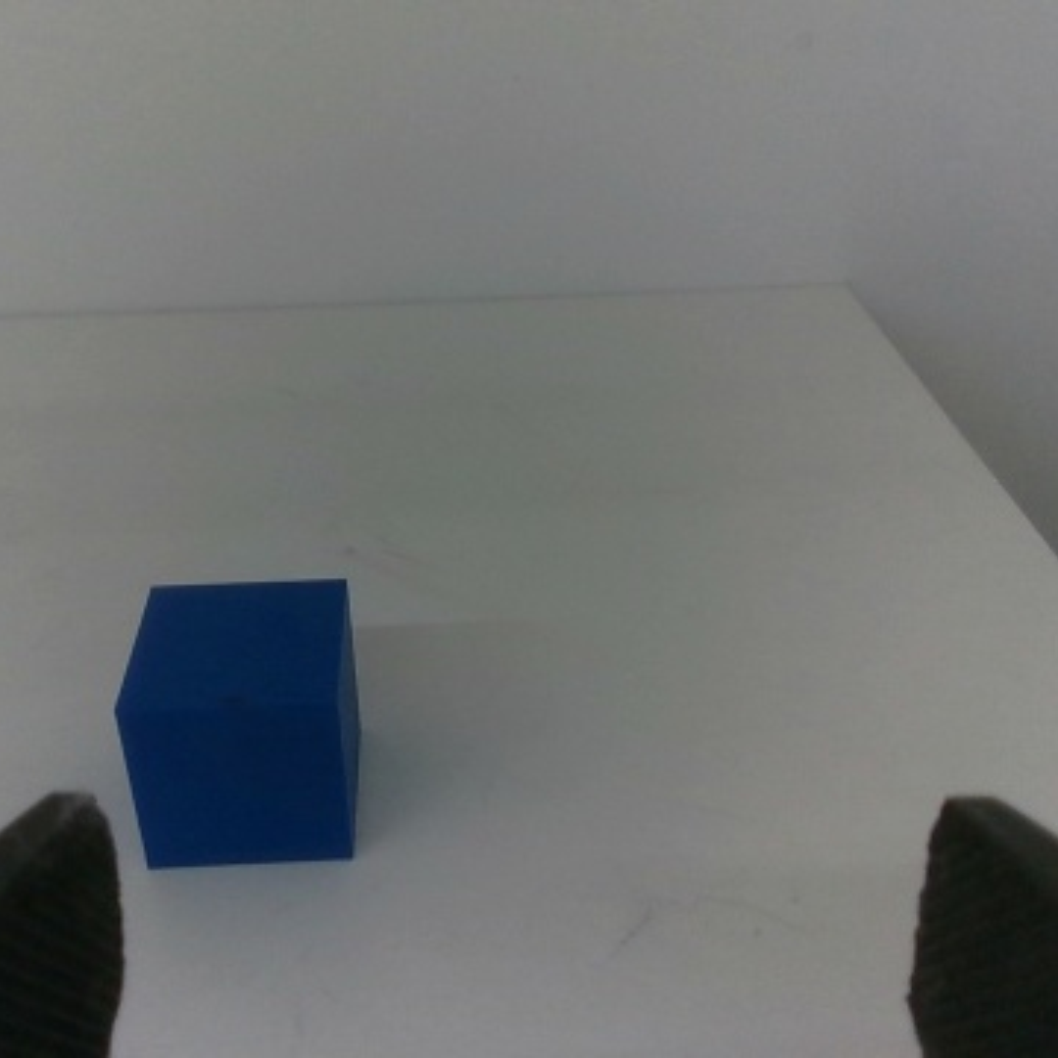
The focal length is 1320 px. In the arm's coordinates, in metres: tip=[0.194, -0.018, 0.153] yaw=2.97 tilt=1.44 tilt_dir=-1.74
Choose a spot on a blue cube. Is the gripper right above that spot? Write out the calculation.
Blue cube: pixel (239, 715)
Spot straight below the gripper: below the picture
Error right in the picture ≈ -0.057 m
Error up in the picture ≈ 0.153 m
Picture right, in the arm's axes = (cos(yaw), sin(yaw)) = (cos(2.97), sin(2.97)) = (-0.985, 0.171)
Picture up, in the arm's axes = (-sin(yaw), cos(yaw)) = (-0.171, -0.985)
Move = error right × picture right + error up × picture up = -0.057 × (-0.985, 0.171) + 0.153 × (-0.171, -0.985) = (0.030, -0.160) m
Goal = tip + move = (0.194, -0.018) + (0.030, -0.160) = (0.224, -0.178) m
Length of the move = √(0.030² + (-0.160)²) = 0.163 m
Lined up (within 0.02 m)? 0.163 ≥ 0.02, so no
